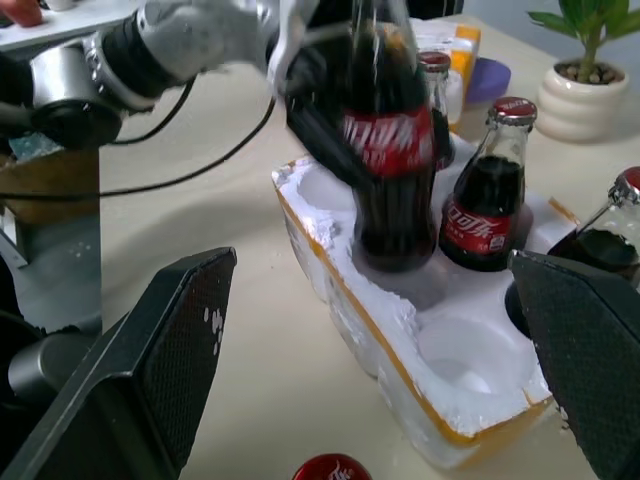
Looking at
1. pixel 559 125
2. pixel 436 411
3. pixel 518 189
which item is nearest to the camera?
pixel 436 411

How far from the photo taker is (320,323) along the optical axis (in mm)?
355

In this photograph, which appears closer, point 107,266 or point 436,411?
point 436,411

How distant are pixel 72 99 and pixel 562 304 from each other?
0.333 meters

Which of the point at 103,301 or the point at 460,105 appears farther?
the point at 460,105

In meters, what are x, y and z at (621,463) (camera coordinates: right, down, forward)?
(0.051, 0.038, 0.065)

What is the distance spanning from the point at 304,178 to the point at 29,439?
1.002 ft

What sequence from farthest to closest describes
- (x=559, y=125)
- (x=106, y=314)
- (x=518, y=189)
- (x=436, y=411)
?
(x=559, y=125), (x=106, y=314), (x=518, y=189), (x=436, y=411)

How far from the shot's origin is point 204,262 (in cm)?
8.4

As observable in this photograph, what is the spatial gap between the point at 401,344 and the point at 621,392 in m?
0.170

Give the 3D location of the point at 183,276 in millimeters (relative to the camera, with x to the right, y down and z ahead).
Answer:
(-25, 7, 75)

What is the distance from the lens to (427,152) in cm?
21.7

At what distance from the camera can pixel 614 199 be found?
19.7 centimetres

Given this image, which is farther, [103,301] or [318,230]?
[103,301]

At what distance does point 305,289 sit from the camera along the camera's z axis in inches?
15.10

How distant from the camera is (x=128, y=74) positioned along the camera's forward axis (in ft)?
0.964

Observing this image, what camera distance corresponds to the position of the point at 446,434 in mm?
196

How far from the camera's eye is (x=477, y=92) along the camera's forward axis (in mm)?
558

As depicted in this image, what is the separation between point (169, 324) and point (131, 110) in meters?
0.309

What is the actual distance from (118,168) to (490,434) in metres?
0.528

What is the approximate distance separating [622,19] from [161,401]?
65.7 cm

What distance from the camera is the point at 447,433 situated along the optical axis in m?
0.196

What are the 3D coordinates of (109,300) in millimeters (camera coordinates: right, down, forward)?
(-200, 61, 386)
